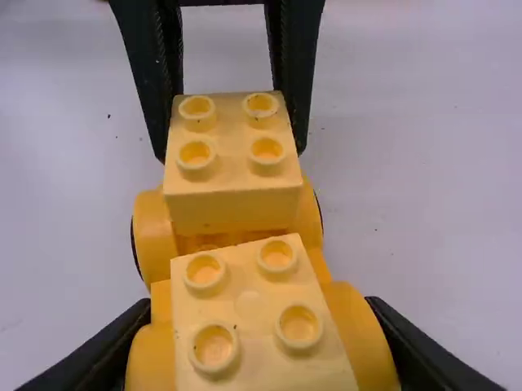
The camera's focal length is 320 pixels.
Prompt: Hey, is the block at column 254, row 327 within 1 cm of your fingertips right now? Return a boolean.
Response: False

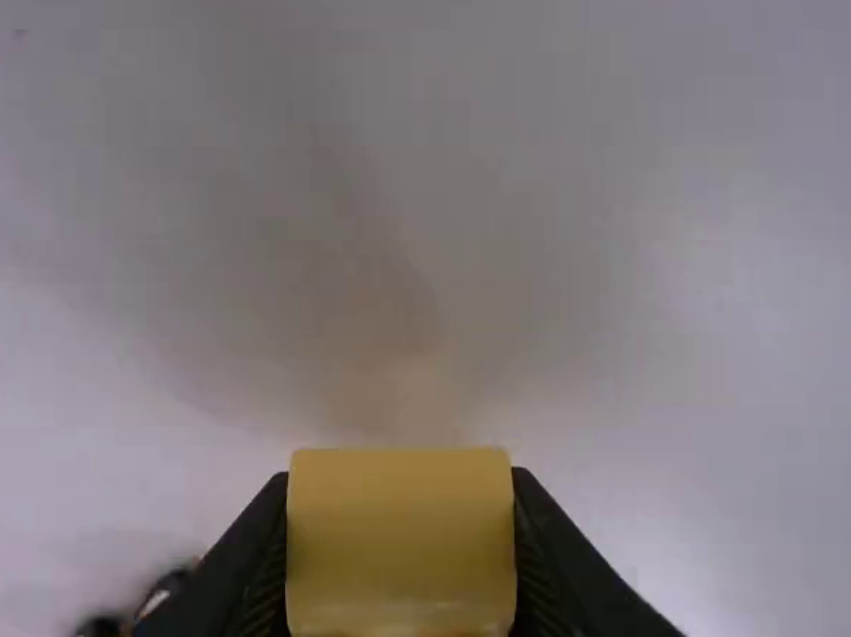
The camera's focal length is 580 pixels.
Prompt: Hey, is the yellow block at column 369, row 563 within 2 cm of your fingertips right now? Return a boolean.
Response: False

